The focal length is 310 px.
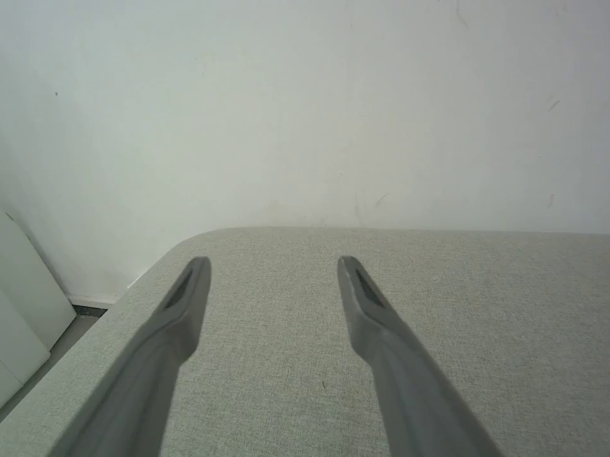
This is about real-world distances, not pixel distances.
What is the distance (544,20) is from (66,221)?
35.84 inches

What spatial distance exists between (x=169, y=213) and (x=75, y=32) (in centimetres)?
33.4

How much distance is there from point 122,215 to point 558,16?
0.759 m

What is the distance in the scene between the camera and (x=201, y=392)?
215mm

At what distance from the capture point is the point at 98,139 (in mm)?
537

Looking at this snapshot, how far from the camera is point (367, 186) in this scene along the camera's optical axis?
49.7 cm

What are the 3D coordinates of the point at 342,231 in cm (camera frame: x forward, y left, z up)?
(40.5, -4.6, -0.5)

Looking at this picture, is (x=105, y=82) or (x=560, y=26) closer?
(x=560, y=26)

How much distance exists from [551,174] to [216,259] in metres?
0.462

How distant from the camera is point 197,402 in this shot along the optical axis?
8.25 inches

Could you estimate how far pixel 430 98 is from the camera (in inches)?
16.26

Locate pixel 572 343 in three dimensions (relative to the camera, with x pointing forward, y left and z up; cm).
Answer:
(21.7, -18.1, -7.8)

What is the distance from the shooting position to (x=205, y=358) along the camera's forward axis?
24.0 cm

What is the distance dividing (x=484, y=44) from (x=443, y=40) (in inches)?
1.85

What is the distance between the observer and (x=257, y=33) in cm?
40.5

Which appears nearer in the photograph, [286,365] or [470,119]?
[286,365]

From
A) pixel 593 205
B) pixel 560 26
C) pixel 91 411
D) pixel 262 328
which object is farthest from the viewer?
pixel 593 205

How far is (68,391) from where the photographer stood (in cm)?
24.4

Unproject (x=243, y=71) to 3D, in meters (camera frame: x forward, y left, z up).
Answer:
(0.434, 0.088, 0.225)

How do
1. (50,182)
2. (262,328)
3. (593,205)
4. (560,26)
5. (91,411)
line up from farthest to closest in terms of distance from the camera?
(50,182) → (593,205) → (560,26) → (262,328) → (91,411)

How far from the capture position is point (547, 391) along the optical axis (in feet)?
0.623

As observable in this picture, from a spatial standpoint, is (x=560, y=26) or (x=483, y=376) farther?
(x=560, y=26)

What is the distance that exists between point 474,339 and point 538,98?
1.099 ft
